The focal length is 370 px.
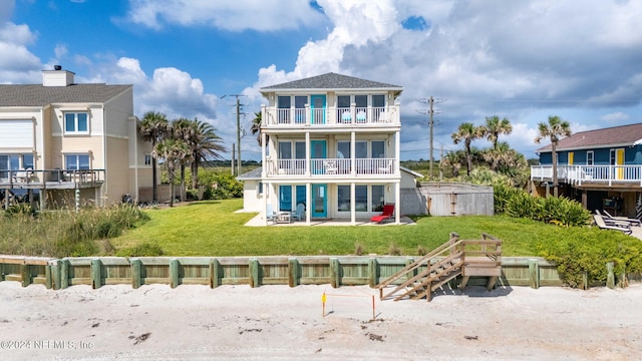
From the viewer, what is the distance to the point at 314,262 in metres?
11.9

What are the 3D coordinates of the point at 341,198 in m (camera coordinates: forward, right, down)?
(22.56, 1.25, 1.06)

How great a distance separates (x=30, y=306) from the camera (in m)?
10.7

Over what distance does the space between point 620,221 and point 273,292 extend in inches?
732

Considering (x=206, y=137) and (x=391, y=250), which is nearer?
(x=391, y=250)

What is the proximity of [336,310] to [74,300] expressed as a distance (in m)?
7.81

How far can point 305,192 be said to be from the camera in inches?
894

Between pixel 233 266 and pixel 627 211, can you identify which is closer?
pixel 233 266

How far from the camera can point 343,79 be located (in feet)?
72.9

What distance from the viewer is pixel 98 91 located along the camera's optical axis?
28906 millimetres

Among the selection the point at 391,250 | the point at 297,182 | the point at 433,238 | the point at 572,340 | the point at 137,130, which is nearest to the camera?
the point at 572,340

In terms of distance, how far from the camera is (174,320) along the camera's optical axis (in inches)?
380

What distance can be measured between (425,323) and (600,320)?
4.43m

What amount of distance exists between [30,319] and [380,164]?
16252 mm

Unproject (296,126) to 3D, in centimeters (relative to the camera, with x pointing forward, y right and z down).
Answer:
(2044, -135, -295)

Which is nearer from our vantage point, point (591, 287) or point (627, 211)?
point (591, 287)

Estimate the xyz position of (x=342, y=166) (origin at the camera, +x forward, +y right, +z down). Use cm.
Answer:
(2088, 121, -76)

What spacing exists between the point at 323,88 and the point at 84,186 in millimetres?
17763

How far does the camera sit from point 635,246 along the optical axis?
11.9m

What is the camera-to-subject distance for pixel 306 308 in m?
10.2

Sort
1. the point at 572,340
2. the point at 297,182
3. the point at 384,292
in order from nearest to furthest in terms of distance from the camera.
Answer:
1. the point at 572,340
2. the point at 384,292
3. the point at 297,182

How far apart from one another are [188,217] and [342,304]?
15.8 m

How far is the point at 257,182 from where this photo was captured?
26656mm
